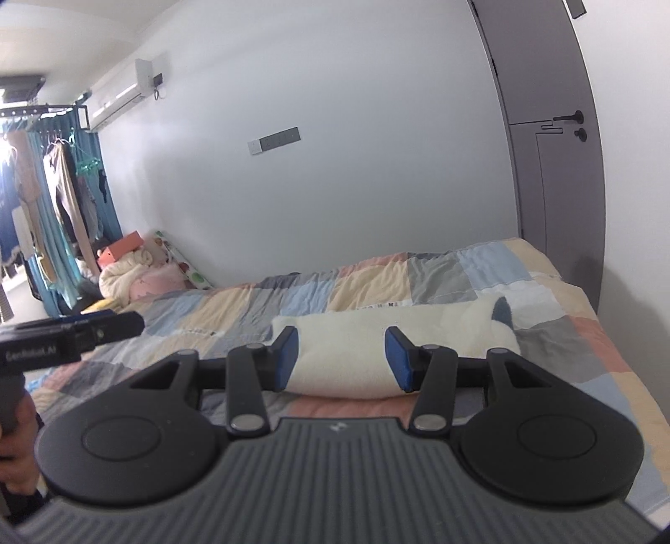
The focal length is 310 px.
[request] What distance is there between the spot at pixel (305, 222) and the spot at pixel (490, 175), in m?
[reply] roughly 1.2 m
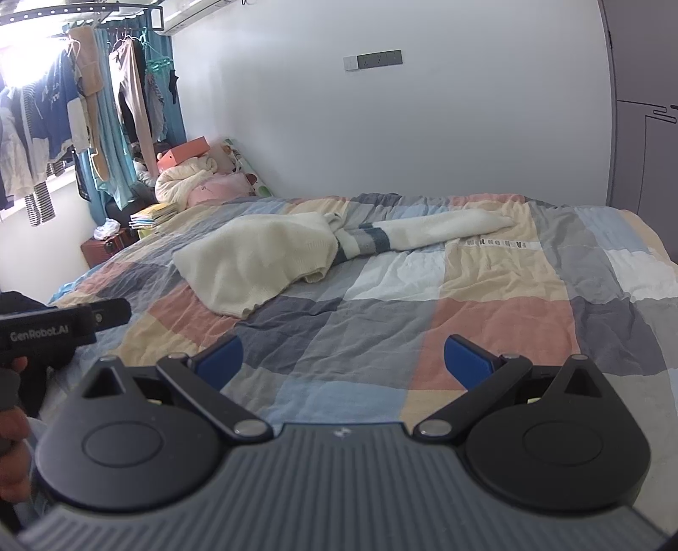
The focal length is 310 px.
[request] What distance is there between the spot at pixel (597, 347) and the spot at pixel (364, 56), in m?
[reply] roughly 1.8 m
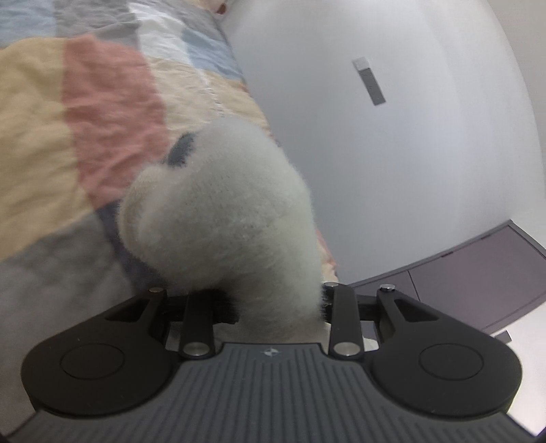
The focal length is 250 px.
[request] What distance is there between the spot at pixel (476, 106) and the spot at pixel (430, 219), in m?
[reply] roughly 1.0 m
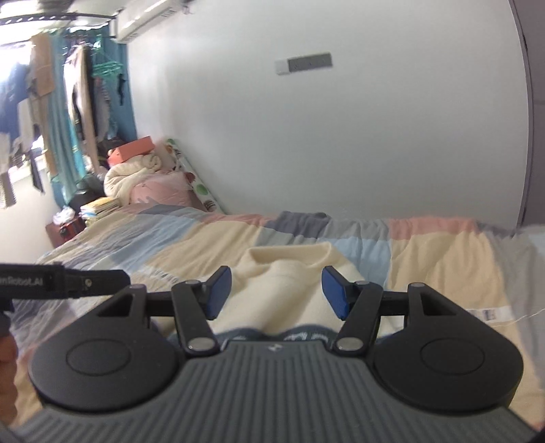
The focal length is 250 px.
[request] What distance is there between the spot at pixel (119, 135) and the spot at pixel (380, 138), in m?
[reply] roughly 2.1 m
